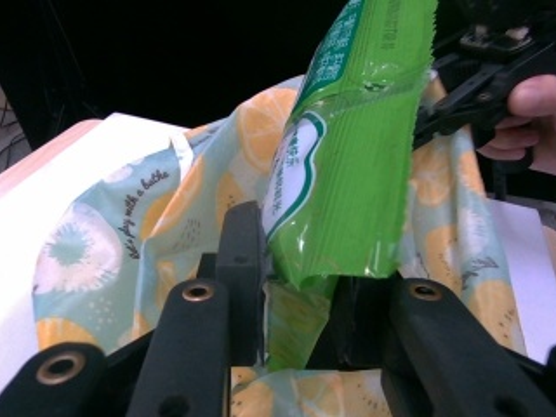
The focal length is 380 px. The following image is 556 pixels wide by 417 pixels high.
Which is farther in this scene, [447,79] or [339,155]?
[447,79]

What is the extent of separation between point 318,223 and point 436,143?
0.624 feet

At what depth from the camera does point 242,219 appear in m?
0.10

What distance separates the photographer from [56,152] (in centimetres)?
44.2

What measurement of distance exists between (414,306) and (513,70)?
0.21m

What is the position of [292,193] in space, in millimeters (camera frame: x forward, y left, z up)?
(88, -3, 3)

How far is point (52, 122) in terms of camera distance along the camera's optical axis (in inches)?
50.08

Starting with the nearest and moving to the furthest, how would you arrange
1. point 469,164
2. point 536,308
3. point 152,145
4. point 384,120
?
point 384,120 → point 469,164 → point 536,308 → point 152,145

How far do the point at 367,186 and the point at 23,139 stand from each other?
6.353 feet

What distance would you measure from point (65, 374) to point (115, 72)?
1431 mm

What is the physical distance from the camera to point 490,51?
0.24 m

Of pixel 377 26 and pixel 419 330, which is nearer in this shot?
pixel 419 330

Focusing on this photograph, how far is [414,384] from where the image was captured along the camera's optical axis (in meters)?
0.07

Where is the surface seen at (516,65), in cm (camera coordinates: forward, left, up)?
(22.5, -13.7, 8.3)

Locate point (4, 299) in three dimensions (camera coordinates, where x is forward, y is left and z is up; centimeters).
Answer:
(27.1, 20.8, -6.9)

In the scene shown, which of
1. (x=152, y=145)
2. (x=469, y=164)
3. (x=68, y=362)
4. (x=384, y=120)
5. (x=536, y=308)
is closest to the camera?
(x=68, y=362)

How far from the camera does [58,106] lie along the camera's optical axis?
126.5 centimetres

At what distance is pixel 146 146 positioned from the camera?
1.417 ft

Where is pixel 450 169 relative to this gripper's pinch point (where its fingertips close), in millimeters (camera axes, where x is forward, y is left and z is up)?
(119, -101, 31)

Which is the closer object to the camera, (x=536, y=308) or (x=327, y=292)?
(x=327, y=292)

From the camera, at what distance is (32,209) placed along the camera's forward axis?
34.5 centimetres

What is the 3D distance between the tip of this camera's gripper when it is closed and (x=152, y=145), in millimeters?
363

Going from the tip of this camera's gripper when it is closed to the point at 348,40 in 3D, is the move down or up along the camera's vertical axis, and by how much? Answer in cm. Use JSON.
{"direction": "up", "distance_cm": 5.1}

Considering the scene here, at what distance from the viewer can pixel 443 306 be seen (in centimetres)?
7.0

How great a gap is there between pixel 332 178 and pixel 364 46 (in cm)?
3.7

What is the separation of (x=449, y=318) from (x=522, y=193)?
153.7 cm

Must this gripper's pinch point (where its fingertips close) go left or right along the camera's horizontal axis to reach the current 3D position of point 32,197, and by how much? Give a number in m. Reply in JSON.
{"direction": "left", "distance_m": 0.246}
